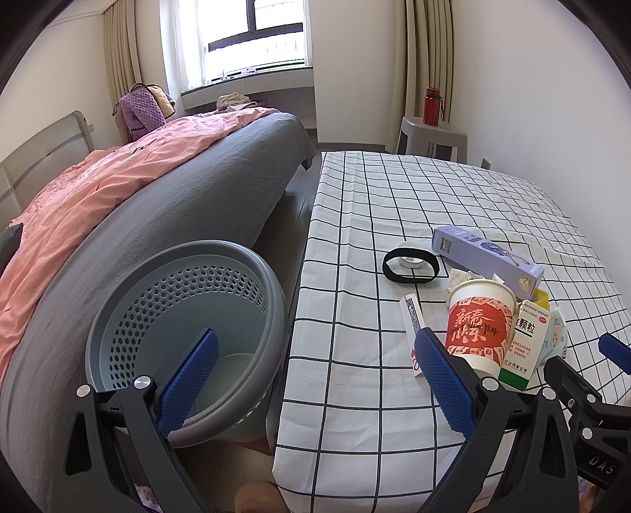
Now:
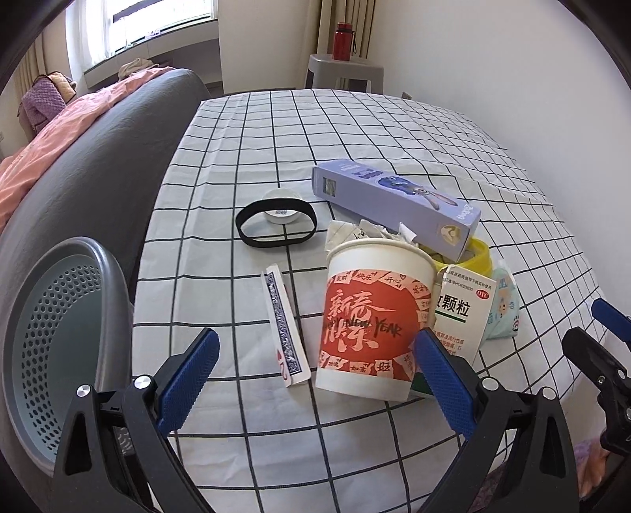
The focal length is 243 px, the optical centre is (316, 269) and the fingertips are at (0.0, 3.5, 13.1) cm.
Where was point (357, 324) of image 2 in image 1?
[474, 326]
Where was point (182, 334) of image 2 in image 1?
[342, 331]
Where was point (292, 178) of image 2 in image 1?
[414, 235]
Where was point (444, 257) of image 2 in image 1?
[520, 299]
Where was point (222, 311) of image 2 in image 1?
[371, 320]
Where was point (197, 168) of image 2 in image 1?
[338, 213]
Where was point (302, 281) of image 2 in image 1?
[426, 308]
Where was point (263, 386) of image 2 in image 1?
[398, 374]
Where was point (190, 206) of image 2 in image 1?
[340, 242]
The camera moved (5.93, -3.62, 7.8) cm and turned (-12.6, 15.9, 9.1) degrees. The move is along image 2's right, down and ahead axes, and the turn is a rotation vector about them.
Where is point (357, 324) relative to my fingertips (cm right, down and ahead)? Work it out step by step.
Same point in image 1: (474, 326)
Lens distortion: too large to triangulate
Estimated depth ≈ 11.4 cm
Right of the camera = (x - centre x) · depth / focal length = (357 - 316) · 11.4 / 243 = 1.9 cm
Down from the camera = (y - centre y) · depth / focal length = (324 - 269) · 11.4 / 243 = 2.6 cm
Offset = (right, down, depth) - fingertips = (1.9, 2.6, 11.4) - (0.0, 3.5, 13.1) = (1.9, -0.9, -1.7) cm
Would the fingertips close on that exact spot? maybe
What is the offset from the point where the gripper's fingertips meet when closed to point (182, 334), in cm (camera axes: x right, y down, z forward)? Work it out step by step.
Same point in image 1: (342, 331)
Lens distortion: too large to triangulate
Estimated depth ≈ 14.5 cm
Right of the camera ≈ -9.3 cm
Down from the camera ≈ 4.5 cm
Offset = (right, down, depth) - fingertips = (-9.3, 4.5, 14.5) - (0.0, 3.5, 13.1) = (-9.3, 1.0, 1.4) cm
Would the fingertips close on that exact spot? no
